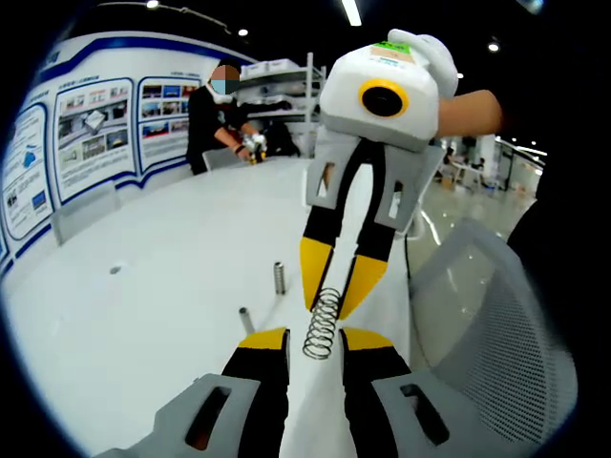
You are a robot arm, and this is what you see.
[INFO] the spot at (318, 306) z distance from camera: 13.2 cm
[INFO] measured depth of the spot at (242, 151): 130.2 cm
[INFO] depth reading for the spot at (141, 225): 50.3 cm
[INFO] estimated depth of the spot at (339, 291): 32.1 cm
[INFO] the spot at (414, 313) z-depth: 28.7 cm
